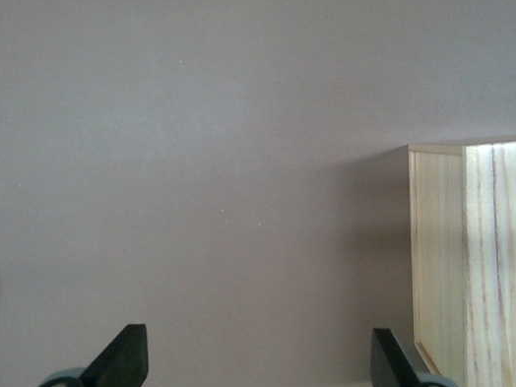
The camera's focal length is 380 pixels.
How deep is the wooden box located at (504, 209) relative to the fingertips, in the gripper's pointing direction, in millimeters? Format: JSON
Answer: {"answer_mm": 247}
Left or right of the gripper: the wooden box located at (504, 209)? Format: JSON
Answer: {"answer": "right"}
